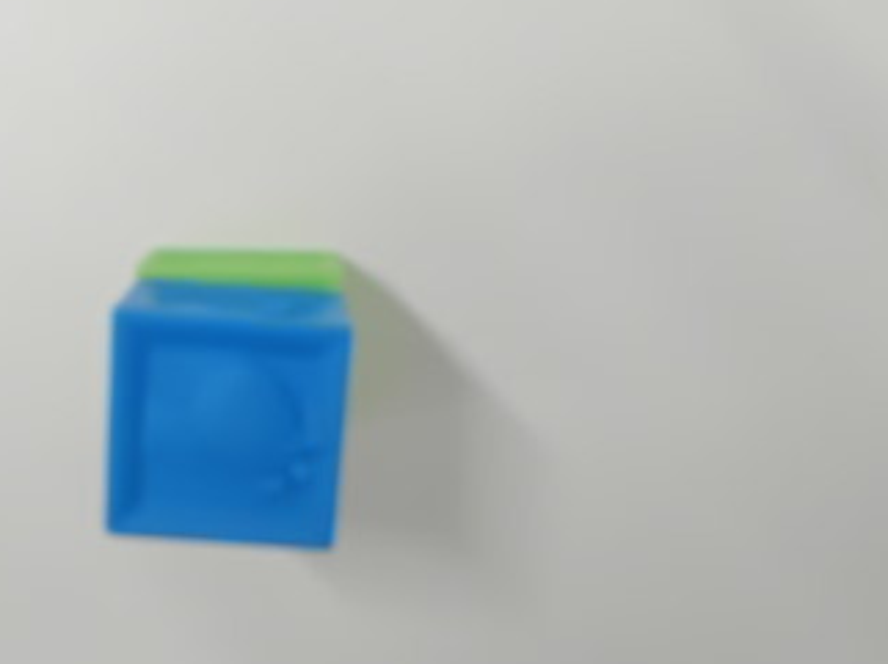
Tell me if the blue cube is wider than 3 cm. Answer: Yes
What's the distance from my viewpoint to the blue cube? Answer: About 31.7 cm
